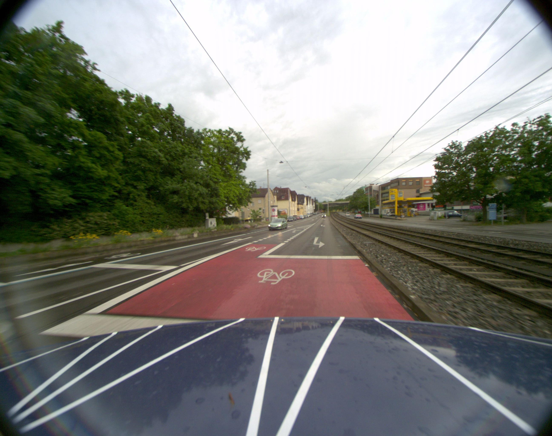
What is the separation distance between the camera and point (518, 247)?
922cm

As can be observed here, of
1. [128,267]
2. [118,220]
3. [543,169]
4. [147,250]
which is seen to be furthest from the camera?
[543,169]

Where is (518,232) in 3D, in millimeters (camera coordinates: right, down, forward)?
(20943, 1053, 16801)

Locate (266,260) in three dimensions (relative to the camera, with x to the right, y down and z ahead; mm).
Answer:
(-409, 1589, 7642)

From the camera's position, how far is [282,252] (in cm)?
906

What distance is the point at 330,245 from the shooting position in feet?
35.2

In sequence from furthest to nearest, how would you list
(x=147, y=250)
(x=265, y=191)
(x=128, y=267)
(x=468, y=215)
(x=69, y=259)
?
1. (x=265, y=191)
2. (x=468, y=215)
3. (x=147, y=250)
4. (x=69, y=259)
5. (x=128, y=267)

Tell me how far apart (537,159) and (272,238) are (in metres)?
30.3

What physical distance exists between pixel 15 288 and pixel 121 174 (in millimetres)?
12516

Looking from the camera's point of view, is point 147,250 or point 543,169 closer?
point 147,250

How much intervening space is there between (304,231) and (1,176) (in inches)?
726

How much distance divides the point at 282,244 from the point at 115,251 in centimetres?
882

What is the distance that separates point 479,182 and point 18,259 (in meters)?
39.7

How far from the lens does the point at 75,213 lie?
12634mm

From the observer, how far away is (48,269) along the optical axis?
23.8ft

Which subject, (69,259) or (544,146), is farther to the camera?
(544,146)

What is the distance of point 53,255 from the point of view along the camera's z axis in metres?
7.85

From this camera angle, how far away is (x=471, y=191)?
26.9 m

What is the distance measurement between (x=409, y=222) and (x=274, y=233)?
2853 centimetres

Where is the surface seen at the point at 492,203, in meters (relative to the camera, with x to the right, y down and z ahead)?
(25.77, -2.01, 23.23)

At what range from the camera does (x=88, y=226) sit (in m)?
11.7

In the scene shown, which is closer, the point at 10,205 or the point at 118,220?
the point at 10,205

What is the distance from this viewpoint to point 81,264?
8.09 meters
